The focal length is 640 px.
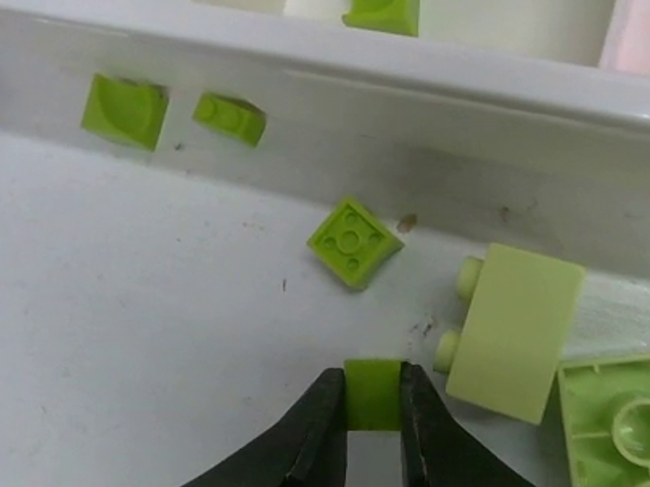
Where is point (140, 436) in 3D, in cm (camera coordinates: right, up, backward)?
(-5.0, -5.3, -17.7)

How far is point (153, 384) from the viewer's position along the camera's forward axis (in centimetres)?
17.8

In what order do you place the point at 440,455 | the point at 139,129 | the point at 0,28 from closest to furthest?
the point at 440,455 → the point at 0,28 → the point at 139,129

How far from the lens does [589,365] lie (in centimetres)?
11.9

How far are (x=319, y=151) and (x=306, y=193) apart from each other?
0.01 meters

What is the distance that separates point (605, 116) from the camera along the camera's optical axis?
0.09 m

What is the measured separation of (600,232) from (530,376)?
1.88 inches

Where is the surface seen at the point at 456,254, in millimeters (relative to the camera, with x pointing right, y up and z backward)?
(32, -3, -154)

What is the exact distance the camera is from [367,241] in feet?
0.50

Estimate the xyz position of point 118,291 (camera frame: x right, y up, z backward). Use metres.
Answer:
(-0.058, -0.014, -0.186)

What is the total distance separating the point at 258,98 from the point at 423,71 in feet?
0.21

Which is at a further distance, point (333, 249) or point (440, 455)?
point (333, 249)

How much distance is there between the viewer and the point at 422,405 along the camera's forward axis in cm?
11.0

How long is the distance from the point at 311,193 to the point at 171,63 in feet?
0.15

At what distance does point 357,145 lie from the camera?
0.17 m

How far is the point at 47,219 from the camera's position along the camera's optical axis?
7.82 inches

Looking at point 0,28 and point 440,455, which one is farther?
point 0,28

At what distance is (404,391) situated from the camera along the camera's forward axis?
0.12m

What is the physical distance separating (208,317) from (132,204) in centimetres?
4.1

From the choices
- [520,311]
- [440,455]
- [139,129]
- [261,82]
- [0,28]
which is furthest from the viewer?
[139,129]

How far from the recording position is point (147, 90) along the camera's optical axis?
184 millimetres

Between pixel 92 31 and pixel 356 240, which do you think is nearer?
pixel 92 31

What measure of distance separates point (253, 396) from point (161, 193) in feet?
0.21
